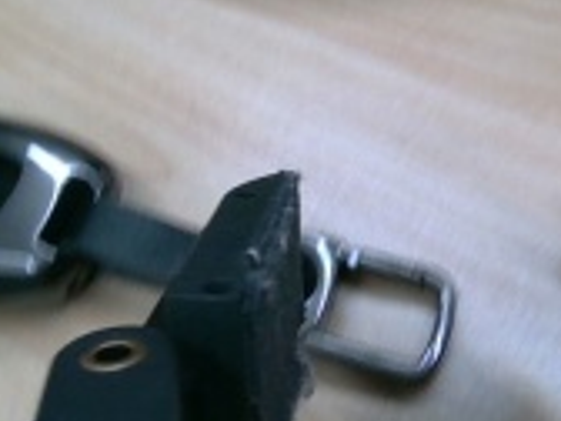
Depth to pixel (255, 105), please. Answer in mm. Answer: The camera is 162 mm from pixel (255, 105).
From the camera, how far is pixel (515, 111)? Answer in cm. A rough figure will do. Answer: Roughly 15 cm.
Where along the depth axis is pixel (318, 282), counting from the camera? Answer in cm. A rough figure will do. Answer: Its depth is about 13 cm.
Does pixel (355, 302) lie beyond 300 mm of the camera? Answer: nope
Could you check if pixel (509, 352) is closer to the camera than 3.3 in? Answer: nope
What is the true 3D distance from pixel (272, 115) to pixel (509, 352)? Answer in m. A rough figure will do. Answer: It comes to 0.07 m.
